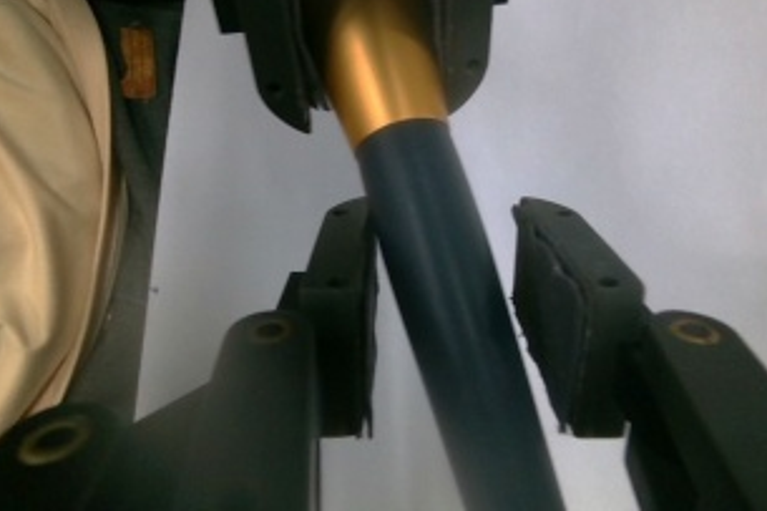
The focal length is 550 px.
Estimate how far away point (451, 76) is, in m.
0.10
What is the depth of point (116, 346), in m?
0.28
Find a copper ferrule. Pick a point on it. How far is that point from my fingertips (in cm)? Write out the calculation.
Where the fingertips would meet: pixel (441, 239), depth ≈ 11.2 cm
Copper ferrule: pixel (365, 6), depth ≈ 9.4 cm
Forward = object depth − fingertip depth = 9.4 − 11.2 = -1.8 cm
Right of the fingertips ≈ -1.4 cm
Down from the fingertips ≈ -4.1 cm
Distance = √(forward² + right² + down²) = √((-1.8)² + (-1.4)² + (-4.1)²) = 4.7 cm
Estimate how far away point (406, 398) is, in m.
0.17
